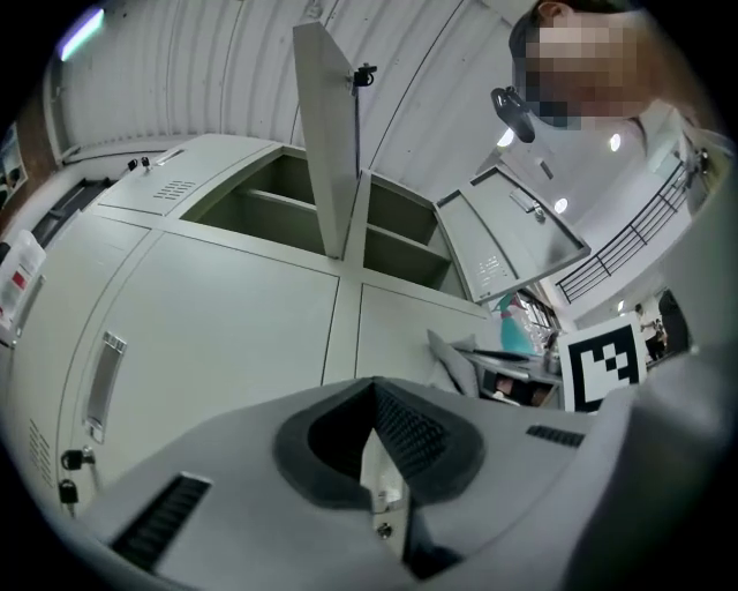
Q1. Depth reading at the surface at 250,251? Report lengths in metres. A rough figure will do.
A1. 0.19

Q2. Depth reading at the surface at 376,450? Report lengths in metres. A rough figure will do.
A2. 0.13

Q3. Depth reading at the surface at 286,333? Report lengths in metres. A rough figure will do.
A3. 0.16

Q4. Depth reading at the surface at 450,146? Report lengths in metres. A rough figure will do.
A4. 1.11

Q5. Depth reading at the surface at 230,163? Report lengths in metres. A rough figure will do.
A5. 0.27

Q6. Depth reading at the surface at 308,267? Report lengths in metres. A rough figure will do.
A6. 0.21

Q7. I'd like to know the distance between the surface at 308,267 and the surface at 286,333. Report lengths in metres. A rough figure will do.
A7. 0.09

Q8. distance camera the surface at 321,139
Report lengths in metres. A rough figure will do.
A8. 0.12

